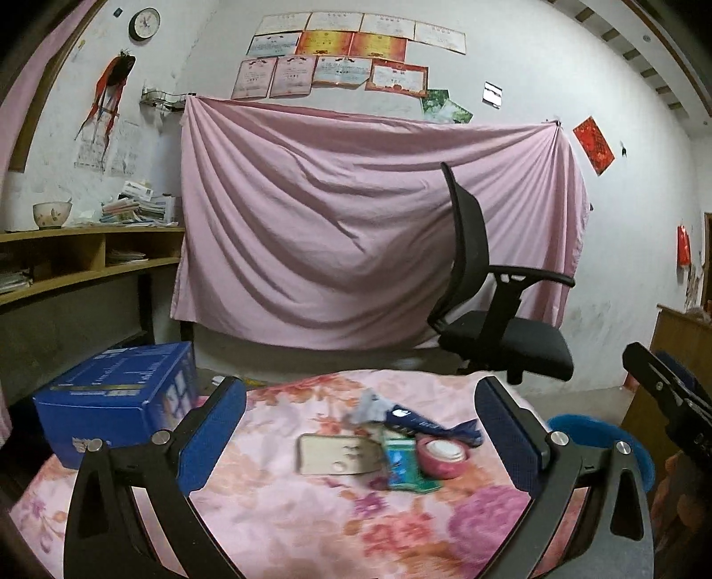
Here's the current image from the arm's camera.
Q1. From the camera, how far is the dark blue wrapper seen at (426, 424), in mm? Number only.
A1. 269

Q2. From the camera, how far is the green packet seen at (403, 463), in mm? Number only.
A2. 219

Q3. From the camera, how far is the floral pink cloth seen at (277, 503), in mm? Number only.
A3. 170

Q4. From the camera, how far is the black office chair seen at (498, 311), in mm? Number only.
A4. 598

Q5. From the camera, how far is the pale flat card seen at (340, 453), in mm? Number only.
A5. 243

